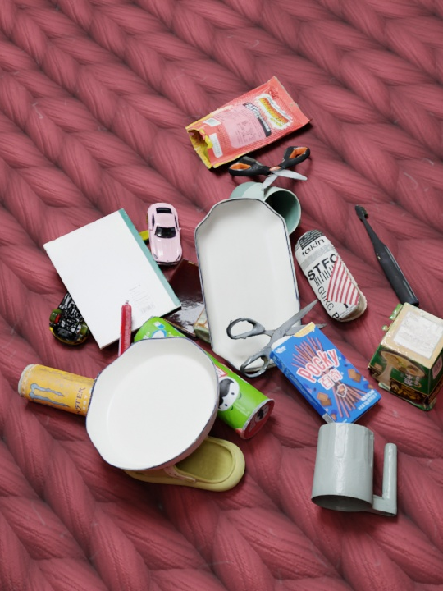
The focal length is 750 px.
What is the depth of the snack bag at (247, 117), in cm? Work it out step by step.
Edges: (197, 154), (293, 99)
Actual size across the view ≈ 20.3 cm
Size in the image = √((293 − 197)² + (154 − 99)²) = 111 px
Depth = focal length × actual size ÷ size in the image = 750 × 20.3 ÷ 111 = 137.2 cm
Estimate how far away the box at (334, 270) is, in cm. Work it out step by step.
Edges: (303, 233), (355, 319)
Actual size across the view ≈ 16.2 cm
Size in the image = √((355 − 303)² + (319 − 233)²) = 100 px
Depth = focal length × actual size ÷ size in the image = 750 × 16.2 ÷ 100 = 121.5 cm
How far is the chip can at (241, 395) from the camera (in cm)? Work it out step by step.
Edges: (148, 320), (263, 425)
Actual size across the view ≈ 23.7 cm
Size in the image = √((263 − 148)² + (425 − 320)²) = 156 px
Depth = focal length × actual size ÷ size in the image = 750 × 23.7 ÷ 156 = 113.9 cm
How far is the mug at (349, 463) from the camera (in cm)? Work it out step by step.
Edges: (353, 423), (353, 512)
Actual size across the view ≈ 12.3 cm
Size in the image = 512 − 423 = 89 px
Depth = focal length × actual size ÷ size in the image = 750 × 12.3 ÷ 89 = 103.7 cm
